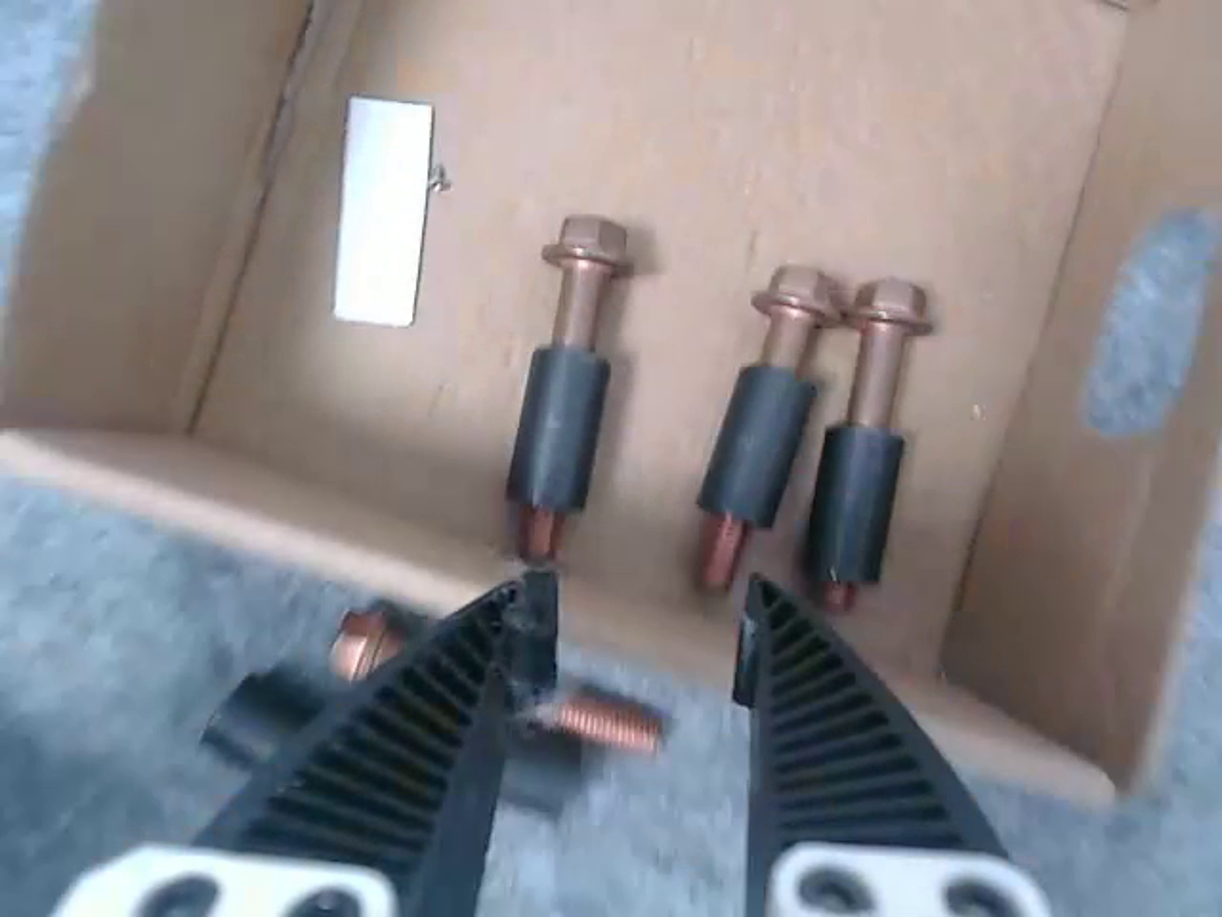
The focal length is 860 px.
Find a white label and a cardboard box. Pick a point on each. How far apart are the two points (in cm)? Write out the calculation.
White label: pixel (382, 211), depth: about 19.6 cm
Cardboard box: pixel (117, 469), depth: about 13.1 cm
Gap across the image: about 6.2 cm
Depth gap = 19.6 - 13.1 = 6.5 cm
Total distance = sqrt(gap across the image^2 + depth gap^2) = sqrt(6.2^2 + 6.5^2) = 9.0 cm
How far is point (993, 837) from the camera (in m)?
0.082
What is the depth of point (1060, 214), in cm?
21.5
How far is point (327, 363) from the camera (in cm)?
19.6
